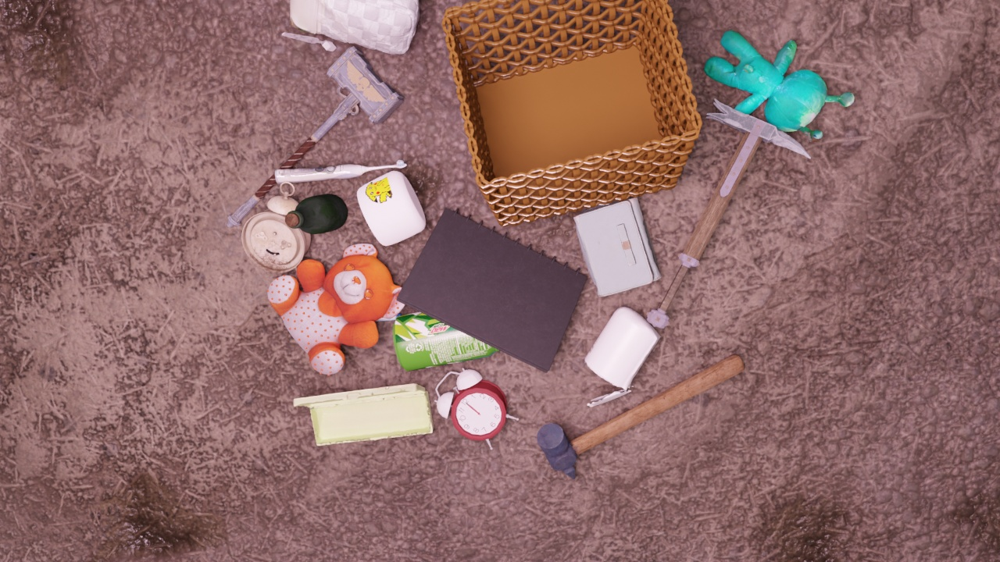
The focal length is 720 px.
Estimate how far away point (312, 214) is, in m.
0.96
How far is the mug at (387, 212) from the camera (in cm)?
102.3
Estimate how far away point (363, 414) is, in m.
1.06
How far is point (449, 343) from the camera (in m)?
1.01
